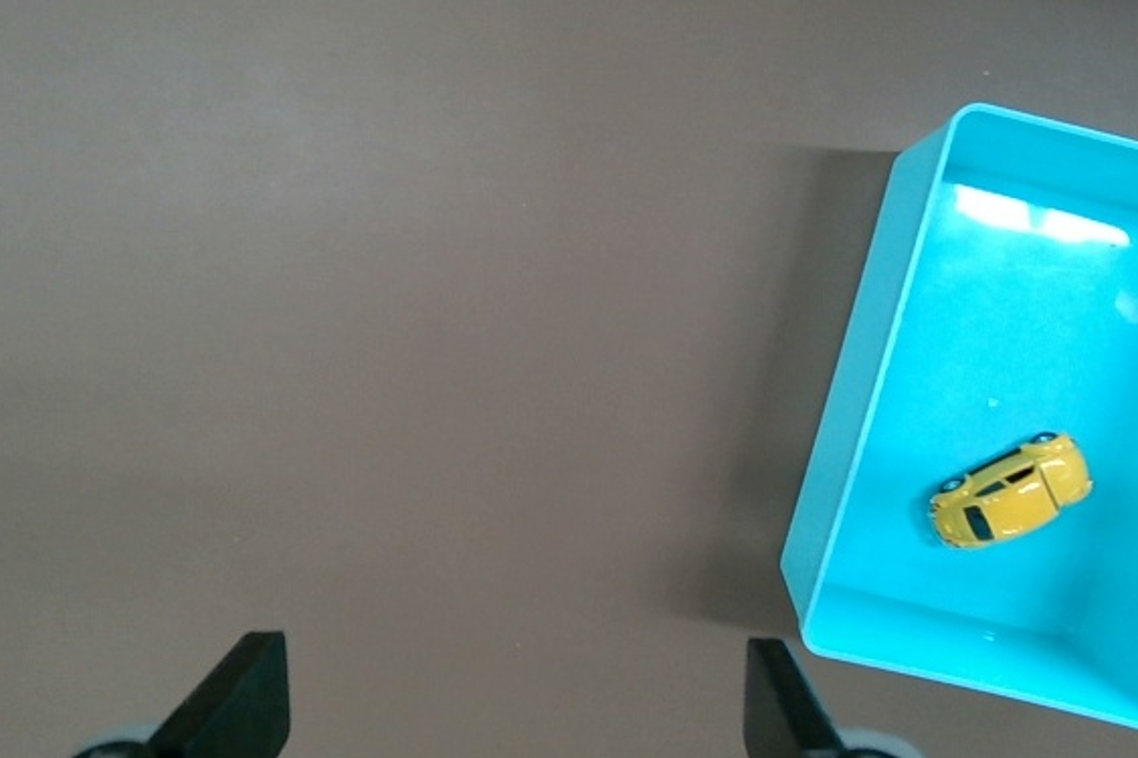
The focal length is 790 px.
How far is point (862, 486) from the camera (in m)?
0.550
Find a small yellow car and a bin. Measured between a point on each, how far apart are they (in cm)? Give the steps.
Small yellow car: at (1011, 490), depth: about 51.0 cm
Bin: at (843, 469), depth: about 45.6 cm
Gap across the image: about 13.1 cm
Depth gap = 51.0 - 45.6 = 5.4 cm
Distance = sqrt(gap across the image^2 + depth gap^2) = sqrt(13.1^2 + 5.4^2) = 14.2 cm
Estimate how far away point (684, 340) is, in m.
0.538
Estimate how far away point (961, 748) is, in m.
0.571
